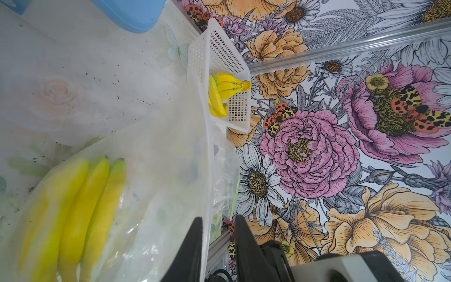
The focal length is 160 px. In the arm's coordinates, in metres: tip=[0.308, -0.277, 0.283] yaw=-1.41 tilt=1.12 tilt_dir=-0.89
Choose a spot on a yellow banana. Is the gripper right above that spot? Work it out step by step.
Yellow banana: at (60, 186)
Where the gripper would land: (66, 177)
Error right in the image ≈ -0.007 m
Error up in the image ≈ -0.010 m
Image right, in the arm's axes = (cos(yaw), sin(yaw)) = (cos(-1.41), sin(-1.41)) = (0.160, -0.987)
Image up, in the arm's axes = (-sin(yaw), cos(yaw)) = (0.987, 0.160)
Move = error right * image right + error up * image up = -0.007 * (0.160, -0.987) + (-0.010) * (0.987, 0.160) = (-0.011, 0.005) m
Goal = tip + move = (0.308, -0.277) + (-0.011, 0.005) = (0.297, -0.272) m
Length of the move = sqrt((-0.011)^2 + 0.005^2) = 0.012 m
Lined up (within 0.02 m)? 0.012 < 0.02, so yes
